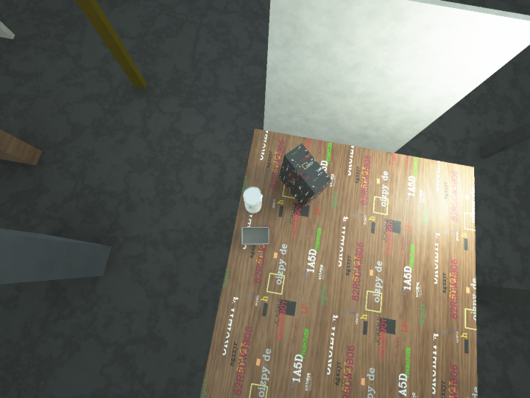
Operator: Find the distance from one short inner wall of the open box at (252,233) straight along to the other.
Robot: 8 cm
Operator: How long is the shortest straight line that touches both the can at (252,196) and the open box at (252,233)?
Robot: 5 cm
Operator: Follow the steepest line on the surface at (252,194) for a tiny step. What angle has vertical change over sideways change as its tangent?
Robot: 0°
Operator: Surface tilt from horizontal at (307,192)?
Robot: 90°
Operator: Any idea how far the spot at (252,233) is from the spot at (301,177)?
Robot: 26 cm
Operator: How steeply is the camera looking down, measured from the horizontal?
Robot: 76°
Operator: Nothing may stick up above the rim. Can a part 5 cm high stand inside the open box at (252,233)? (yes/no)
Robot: No
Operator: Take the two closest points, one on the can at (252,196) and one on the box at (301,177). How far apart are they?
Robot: 10 cm
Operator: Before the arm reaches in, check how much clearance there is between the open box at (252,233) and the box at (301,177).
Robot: 13 cm
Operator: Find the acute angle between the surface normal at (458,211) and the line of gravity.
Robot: 0°
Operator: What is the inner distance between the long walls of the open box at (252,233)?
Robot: 5 cm
